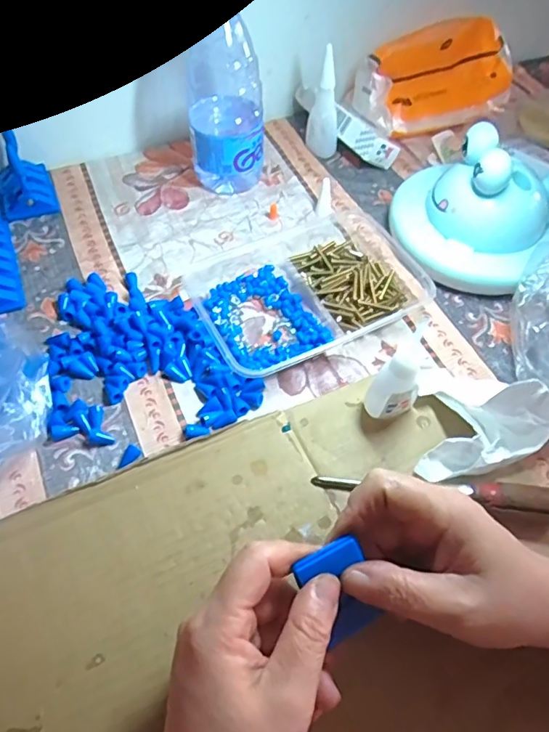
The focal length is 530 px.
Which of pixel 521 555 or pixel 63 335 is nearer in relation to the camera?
pixel 521 555

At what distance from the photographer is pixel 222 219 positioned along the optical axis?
0.48 meters

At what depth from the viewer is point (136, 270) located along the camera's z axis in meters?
0.44

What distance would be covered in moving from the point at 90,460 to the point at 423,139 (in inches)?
18.09

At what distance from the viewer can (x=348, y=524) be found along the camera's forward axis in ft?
0.84

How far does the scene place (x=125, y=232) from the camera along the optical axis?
0.46 meters

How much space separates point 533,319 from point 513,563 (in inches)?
7.28

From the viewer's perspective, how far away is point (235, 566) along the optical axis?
0.779 feet

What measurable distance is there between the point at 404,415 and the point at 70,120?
42.3cm

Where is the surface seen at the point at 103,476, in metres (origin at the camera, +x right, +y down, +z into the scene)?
(-0.106, 0.069, 0.330)

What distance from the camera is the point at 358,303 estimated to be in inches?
16.11

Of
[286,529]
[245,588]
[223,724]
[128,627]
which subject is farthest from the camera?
[286,529]

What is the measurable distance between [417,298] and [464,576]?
0.24 meters

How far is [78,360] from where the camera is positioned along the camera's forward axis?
1.235 ft

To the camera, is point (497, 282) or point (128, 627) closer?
point (128, 627)

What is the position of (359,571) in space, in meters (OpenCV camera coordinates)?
(0.040, 0.096, 0.247)

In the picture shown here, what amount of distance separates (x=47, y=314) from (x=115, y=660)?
25.0cm

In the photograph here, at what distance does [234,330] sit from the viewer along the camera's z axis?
0.40 meters

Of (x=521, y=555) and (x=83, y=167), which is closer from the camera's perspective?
(x=521, y=555)

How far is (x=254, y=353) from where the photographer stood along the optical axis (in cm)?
38.3

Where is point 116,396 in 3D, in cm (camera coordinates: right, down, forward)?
(-10.7, 2.0, 36.0)

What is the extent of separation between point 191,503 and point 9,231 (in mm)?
301

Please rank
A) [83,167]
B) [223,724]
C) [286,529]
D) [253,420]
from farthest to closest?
1. [83,167]
2. [253,420]
3. [286,529]
4. [223,724]
